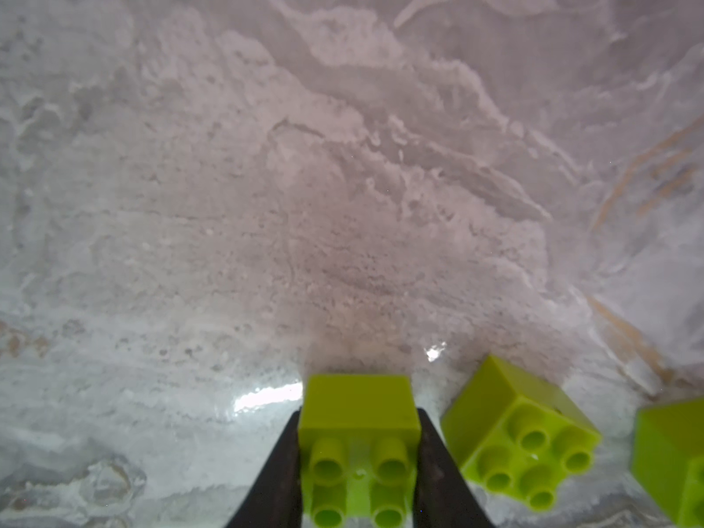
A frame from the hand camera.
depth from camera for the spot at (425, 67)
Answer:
Roughly 7.4 cm from the viewpoint.
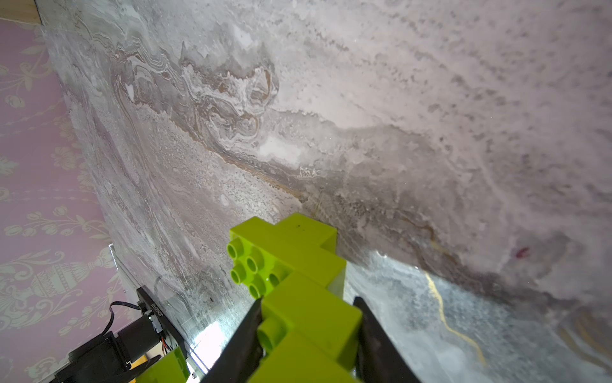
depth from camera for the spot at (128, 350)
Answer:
Roughly 40.2 cm from the viewpoint.
